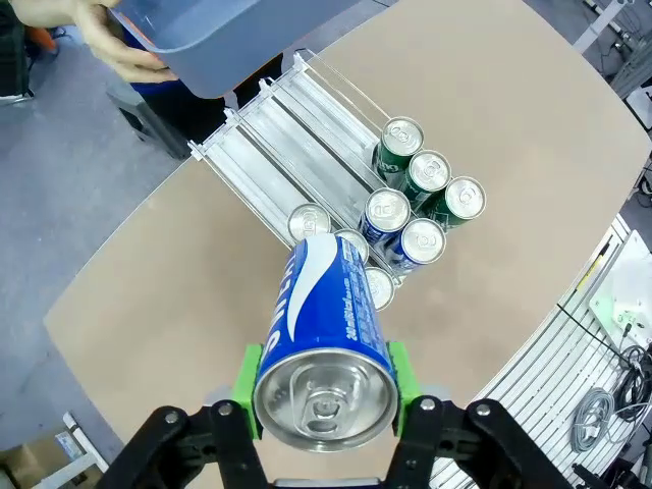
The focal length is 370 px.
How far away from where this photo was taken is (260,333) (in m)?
0.531

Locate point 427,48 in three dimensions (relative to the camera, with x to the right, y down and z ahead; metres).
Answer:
(0.182, -0.362, 0.584)

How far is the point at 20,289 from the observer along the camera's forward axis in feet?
4.600

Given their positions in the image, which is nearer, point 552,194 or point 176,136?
point 552,194

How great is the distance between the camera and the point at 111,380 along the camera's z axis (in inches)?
20.52

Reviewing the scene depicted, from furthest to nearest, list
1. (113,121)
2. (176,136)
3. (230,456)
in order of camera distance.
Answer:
(113,121) → (176,136) → (230,456)

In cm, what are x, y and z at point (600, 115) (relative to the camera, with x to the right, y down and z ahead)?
(55.8, -26.9, 56.8)

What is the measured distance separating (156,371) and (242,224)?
277 millimetres

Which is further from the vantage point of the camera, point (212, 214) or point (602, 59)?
point (602, 59)

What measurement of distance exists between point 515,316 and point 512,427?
50.4 cm

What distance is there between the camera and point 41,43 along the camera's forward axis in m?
1.390

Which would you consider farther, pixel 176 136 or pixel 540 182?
pixel 176 136

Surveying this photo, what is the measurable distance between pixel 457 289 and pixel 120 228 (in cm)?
55.5

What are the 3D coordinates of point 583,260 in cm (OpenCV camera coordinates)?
(44.8, 2.2, 53.4)

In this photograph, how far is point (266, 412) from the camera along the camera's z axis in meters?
0.113

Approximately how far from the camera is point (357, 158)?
0.554 metres

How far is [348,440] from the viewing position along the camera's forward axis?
0.384 ft

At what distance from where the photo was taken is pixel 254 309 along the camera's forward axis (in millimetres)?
535

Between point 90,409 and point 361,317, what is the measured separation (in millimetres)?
1796

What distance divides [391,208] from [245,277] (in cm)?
25.3

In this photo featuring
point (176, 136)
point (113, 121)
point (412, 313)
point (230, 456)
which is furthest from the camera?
point (113, 121)

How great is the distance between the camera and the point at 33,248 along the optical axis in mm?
1432

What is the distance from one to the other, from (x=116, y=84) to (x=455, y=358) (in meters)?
1.373
